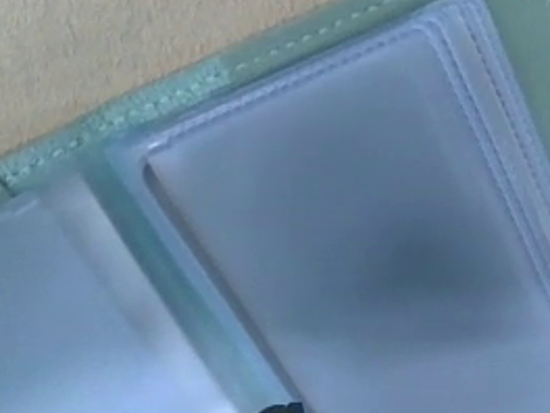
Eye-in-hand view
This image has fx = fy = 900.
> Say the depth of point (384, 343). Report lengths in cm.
Around 17.6 cm.
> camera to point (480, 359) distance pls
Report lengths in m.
Approximately 0.174 m.
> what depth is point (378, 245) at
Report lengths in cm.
It's 17.1 cm away.
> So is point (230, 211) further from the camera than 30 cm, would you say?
nope
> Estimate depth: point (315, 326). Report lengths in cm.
Point (315, 326) sits about 17.7 cm away.
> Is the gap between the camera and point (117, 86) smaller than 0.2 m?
yep
